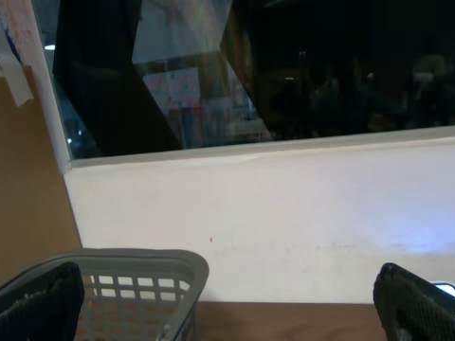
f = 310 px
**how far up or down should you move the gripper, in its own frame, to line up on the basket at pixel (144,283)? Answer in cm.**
28.6 down

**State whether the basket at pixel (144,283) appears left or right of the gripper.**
left

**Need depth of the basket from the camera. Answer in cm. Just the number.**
46.4

